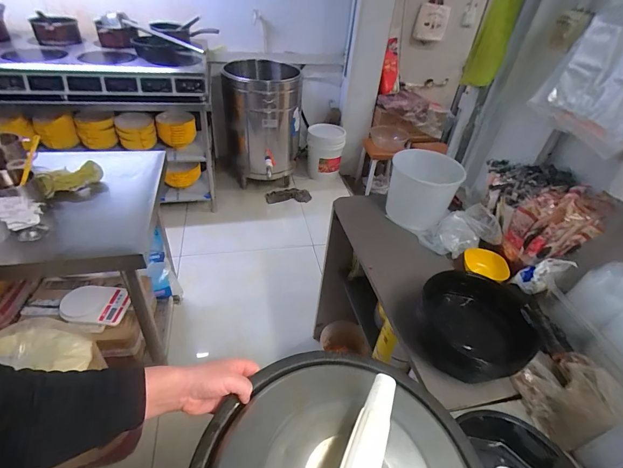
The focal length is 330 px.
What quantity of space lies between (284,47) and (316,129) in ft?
2.04

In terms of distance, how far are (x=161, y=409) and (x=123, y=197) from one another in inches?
34.85

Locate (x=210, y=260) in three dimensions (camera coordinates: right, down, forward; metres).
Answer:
(-0.589, 0.153, 1.960)

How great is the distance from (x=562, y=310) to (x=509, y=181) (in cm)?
33.5

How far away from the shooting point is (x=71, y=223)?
0.98 metres

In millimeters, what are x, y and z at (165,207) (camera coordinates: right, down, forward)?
(-962, -172, 2200)

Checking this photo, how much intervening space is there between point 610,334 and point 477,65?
0.86 meters

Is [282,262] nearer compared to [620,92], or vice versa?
[620,92]

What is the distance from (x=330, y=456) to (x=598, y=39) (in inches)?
39.76

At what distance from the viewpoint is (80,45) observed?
1832 mm

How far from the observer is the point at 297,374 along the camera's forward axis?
1.570 ft

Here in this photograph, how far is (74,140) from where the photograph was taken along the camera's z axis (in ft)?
5.93

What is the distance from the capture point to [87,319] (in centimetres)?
114.7

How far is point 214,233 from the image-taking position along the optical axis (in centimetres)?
208.0

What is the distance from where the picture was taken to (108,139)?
1842 mm

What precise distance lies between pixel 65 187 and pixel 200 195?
116.8cm

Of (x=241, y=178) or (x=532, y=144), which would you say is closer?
(x=532, y=144)

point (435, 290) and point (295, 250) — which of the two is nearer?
point (435, 290)

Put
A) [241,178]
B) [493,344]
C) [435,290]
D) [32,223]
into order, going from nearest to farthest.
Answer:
[493,344], [435,290], [32,223], [241,178]

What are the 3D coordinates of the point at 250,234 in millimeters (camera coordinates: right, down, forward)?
(-387, 2, 2136)

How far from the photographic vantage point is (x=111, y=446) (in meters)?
1.08

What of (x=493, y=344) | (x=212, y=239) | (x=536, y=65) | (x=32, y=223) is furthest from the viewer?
(x=212, y=239)

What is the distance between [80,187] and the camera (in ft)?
3.44
